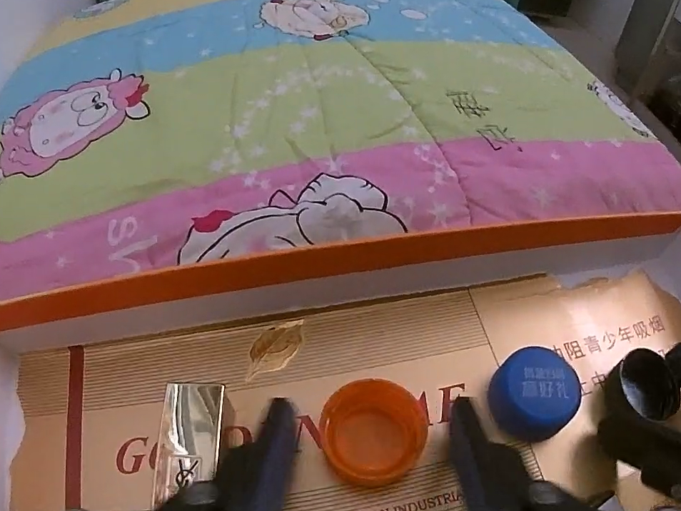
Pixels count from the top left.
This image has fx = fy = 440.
Is the upturned orange cap seen at (374,432) too wide for fingers limited to a 6.3 centimetres opening?
Answer: no
Direction check: does moving the blue cap seen at (536,391) to the gold box seen at (188,432) mean going left or right in the image?
Answer: left
Toward which side of the frame must the blue cap seen at (536,391) be moved to get to the upturned orange cap seen at (374,432)? Say left or right.
Answer: left
